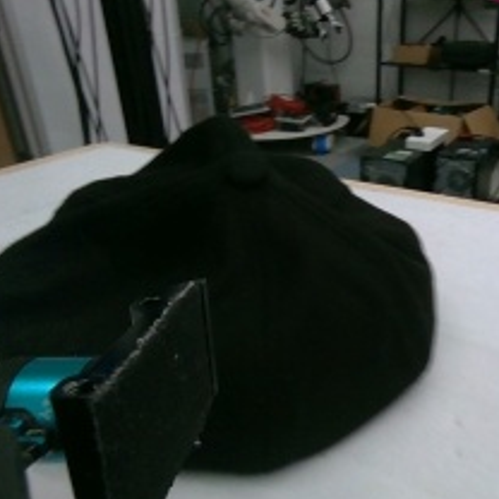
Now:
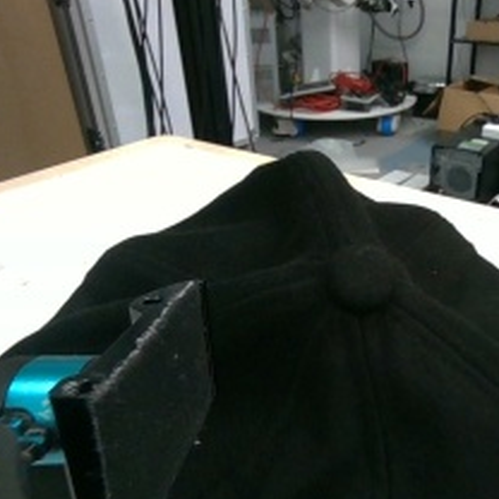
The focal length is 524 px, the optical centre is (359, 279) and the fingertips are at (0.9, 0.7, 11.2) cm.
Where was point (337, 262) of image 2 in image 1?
[230, 161]
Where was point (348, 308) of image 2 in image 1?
[236, 185]
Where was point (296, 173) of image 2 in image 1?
[211, 128]
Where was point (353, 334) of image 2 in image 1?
[240, 202]
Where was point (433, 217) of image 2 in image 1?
[317, 165]
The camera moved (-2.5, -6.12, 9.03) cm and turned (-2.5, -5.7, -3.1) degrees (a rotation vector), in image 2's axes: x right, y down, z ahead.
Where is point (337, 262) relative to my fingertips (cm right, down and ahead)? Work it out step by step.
Match in image 1: (230, 161)
Lens distortion: small
Without the rotation = (230, 161) rotated by (2.5, 5.7, 3.1) degrees = (290, 134)
Shift in y = 134 - 262 = -128 px
Pixels from centre = 134 - 279 = -145 px
Depth = (focal length * move down - pixels from centre * move ahead) / shift = (524 * (-6.12) - (-145) * 9.03) / (-128) = (-3206.88 - (-1309.35)) / (-128) = -1897.53 / (-128) = 14.8 cm
Right of the camera = (x - centre x) * depth / focal length = (337 - 359) * 14.8 / 524 = -0.6 cm
Down from the camera = (y - centre y) * depth / focal length = (262 - 279) * 14.8 / 524 = -0.5 cm
Offset = (right, down, depth) - fingertips = (-0.6, -0.5, 14.8) - (0.9, 0.7, 11.2) = (-1.5, -1.2, 3.6) cm
Between the fingers? no
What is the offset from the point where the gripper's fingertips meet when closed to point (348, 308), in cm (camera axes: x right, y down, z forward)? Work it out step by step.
Match in image 1: (236, 185)
Lens distortion: small
Without the rotation = (236, 185) rotated by (2.5, 5.7, 3.1) degrees = (295, 158)
Shift in y = 158 - 308 = -150 px
Pixels from centre = 158 - 279 = -121 px
Depth = (focal length * move down - pixels from centre * move ahead) / shift = (524 * (-6.12) - (-121) * 9.03) / (-150) = (-3206.88 - (-1092.63)) / (-150) = -2114.25 / (-150) = 14.1 cm
Right of the camera = (x - centre x) * depth / focal length = (348 - 359) * 14.1 / 524 = -0.3 cm
Down from the camera = (y - centre y) * depth / focal length = (308 - 279) * 14.1 / 524 = 0.8 cm
Offset = (right, down, depth) - fingertips = (-0.3, 0.8, 14.1) - (0.9, 0.7, 11.2) = (-1.2, 0.1, 2.9) cm
Between the fingers? no
